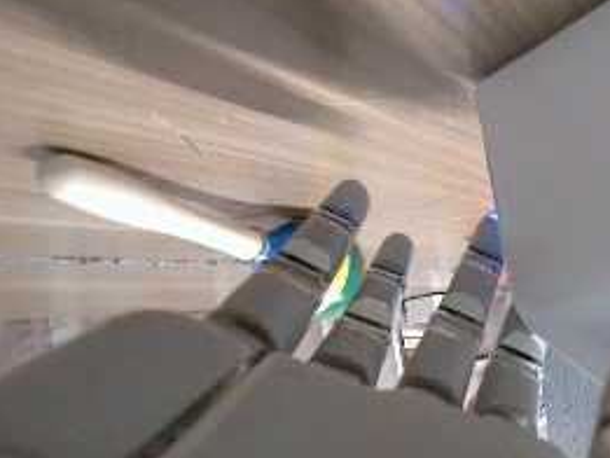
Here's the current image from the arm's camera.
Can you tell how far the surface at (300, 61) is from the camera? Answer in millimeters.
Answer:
approximately 164 mm
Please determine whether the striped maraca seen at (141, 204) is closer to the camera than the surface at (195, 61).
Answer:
no
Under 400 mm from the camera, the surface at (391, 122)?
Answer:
yes
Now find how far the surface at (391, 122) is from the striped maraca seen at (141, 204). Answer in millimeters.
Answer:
approximately 100 mm
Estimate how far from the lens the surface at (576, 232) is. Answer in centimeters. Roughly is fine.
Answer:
approximately 12 cm
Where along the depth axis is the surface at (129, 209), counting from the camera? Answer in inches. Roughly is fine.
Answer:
approximately 9 in
